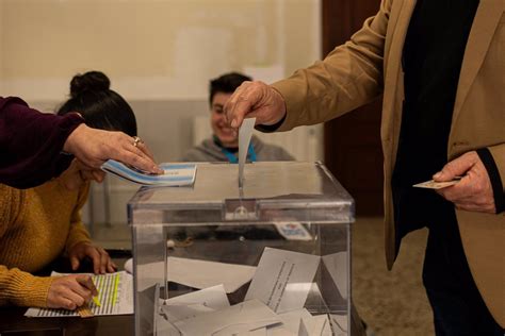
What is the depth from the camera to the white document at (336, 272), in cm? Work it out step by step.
Edge pixels: (334, 253), (345, 299)
Real size parallel to the image plane ≈ 6.9 cm
Size in the image = √((345 − 334)² + (299 − 253)²) = 47 px
Focal length ≈ 650 px
Distance from the camera = focal length × real size / size in the image = 650 × 6.9 / 47 = 95.4 cm
